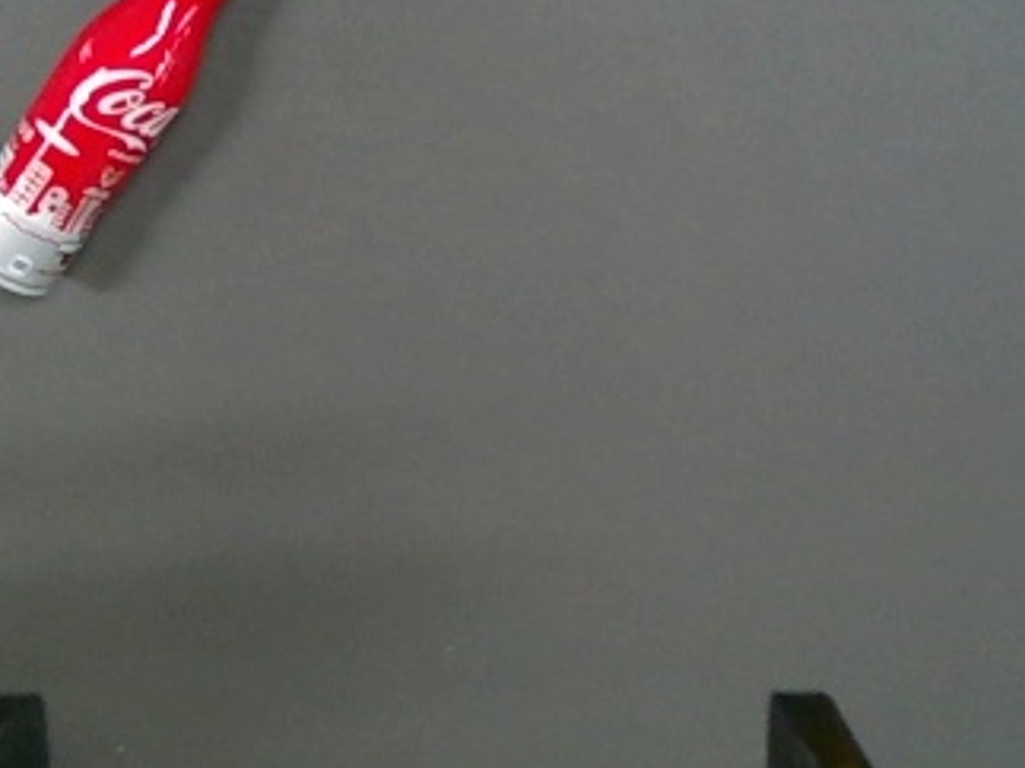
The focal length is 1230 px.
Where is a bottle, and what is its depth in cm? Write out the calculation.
Pixel: (115, 90)
Endpoints: (58, 62), (159, 133)
Span in the image = √((159 − 58)² + (133 − 62)²) = 123 px
Physical span ≈ 5.3 cm
Depth = focal length × physical span / span in the image = 1230 × 5.3 / 123 = 53.0 cm
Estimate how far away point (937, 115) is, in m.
0.57
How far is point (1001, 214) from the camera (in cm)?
58.3
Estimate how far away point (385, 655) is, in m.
0.64
